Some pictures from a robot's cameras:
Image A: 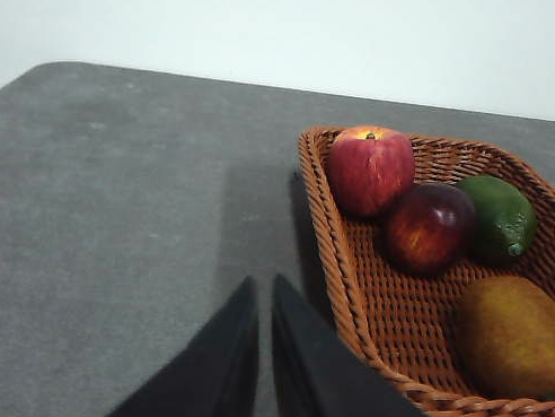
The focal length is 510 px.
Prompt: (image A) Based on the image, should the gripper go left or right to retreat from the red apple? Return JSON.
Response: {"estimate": "left"}

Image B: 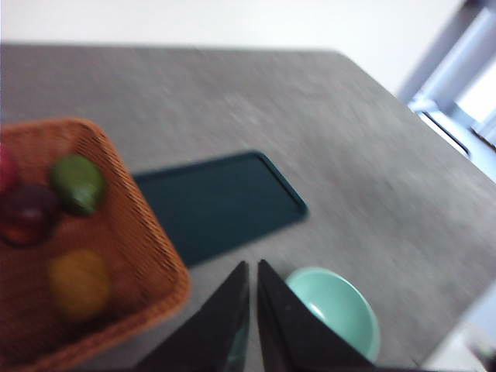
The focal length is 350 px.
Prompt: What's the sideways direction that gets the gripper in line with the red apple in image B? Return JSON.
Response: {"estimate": "left"}

